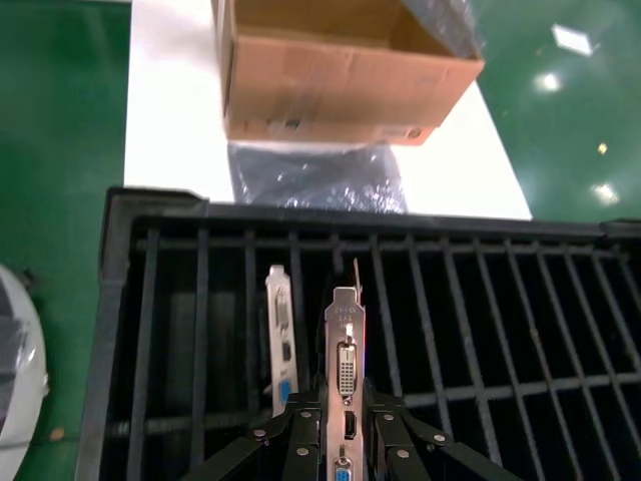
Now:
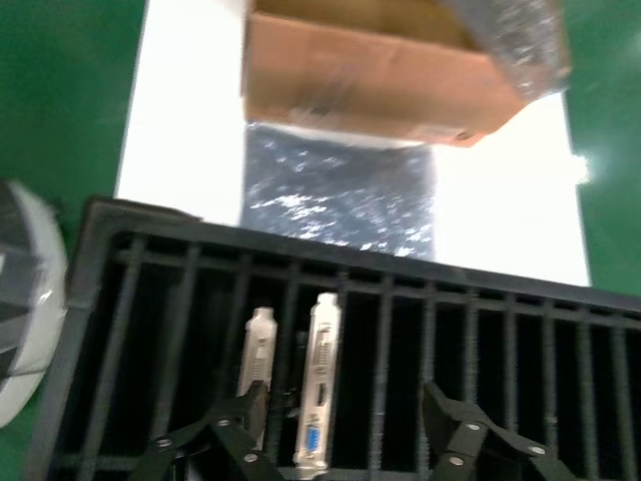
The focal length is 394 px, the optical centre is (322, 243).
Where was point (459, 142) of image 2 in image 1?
[411, 141]
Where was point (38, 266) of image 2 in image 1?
[19, 330]
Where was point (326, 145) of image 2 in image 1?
[300, 157]
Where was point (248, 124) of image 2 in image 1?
[231, 145]
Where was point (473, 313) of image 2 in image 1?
[449, 256]
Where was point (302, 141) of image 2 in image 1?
[279, 156]
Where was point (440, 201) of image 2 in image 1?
[406, 191]
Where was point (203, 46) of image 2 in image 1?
[183, 87]
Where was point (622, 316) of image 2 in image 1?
[567, 244]
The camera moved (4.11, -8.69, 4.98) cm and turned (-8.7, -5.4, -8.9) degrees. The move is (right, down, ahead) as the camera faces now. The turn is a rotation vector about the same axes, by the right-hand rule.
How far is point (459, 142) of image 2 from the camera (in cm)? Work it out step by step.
In image 1: (411, 141)
Lens distortion: small
Corrected for the turn = (411, 141) rotated by (8.7, 5.4, 8.9) degrees = (478, 90)
Disparity in y = 90 − 142 = -52 px
Pixels from centre = 90 − 243 = -153 px
Depth = (focal length × move down − pixels from centre × move ahead) / disparity = (394 × (-8.69) − (-153) × 4.98) / (-52) = (-3423.86 − (-761.94)) / (-52) = -2661.92 / (-52) = 51.2 cm
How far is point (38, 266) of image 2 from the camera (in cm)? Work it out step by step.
In image 1: (19, 330)
Lens distortion: small
Corrected for the turn = (19, 330) rotated by (8.7, 5.4, 8.9) degrees = (73, 224)
Disparity in y = 224 − 266 = -42 px
Pixels from centre = 224 − 243 = -19 px
Depth = (focal length × move down − pixels from centre × move ahead) / disparity = (394 × (-8.69) − (-19) × 4.98) / (-42) = (-3423.86 − (-94.62)) / (-42) = -3329.24 / (-42) = 79.3 cm
